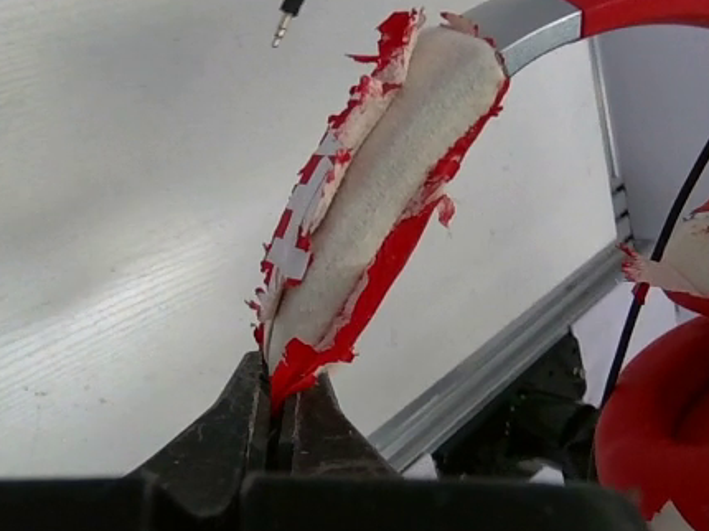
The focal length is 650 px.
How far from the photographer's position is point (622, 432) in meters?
0.183

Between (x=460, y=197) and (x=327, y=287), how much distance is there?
42.5 centimetres

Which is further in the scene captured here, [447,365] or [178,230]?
[447,365]

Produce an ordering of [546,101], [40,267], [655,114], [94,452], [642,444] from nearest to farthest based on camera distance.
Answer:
[642,444] → [40,267] → [94,452] → [546,101] → [655,114]

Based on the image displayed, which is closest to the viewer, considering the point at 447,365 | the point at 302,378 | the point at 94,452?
the point at 302,378

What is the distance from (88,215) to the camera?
1.100 ft

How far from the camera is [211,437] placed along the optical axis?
93 millimetres

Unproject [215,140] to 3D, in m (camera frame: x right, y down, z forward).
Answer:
(-0.082, -0.073, 0.380)

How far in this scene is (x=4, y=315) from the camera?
31.1 centimetres

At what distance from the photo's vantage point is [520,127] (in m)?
0.564

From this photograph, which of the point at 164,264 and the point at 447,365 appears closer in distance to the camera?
the point at 164,264

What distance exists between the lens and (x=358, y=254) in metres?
0.111

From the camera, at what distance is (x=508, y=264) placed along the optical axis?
0.570 meters

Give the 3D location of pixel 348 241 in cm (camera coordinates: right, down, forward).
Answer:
(-0.1, -0.4, 11.1)

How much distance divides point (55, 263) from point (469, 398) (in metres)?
0.354

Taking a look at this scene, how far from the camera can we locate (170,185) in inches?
14.35

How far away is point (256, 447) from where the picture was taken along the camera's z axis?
9.1cm

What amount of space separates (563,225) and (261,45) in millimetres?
349

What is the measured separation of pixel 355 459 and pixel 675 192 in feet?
2.288

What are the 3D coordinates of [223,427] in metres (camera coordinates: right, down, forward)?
(-0.020, 0.025, 0.097)

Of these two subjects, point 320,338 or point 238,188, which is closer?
point 320,338

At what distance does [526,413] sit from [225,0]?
0.402 m

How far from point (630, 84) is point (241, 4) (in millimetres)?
439
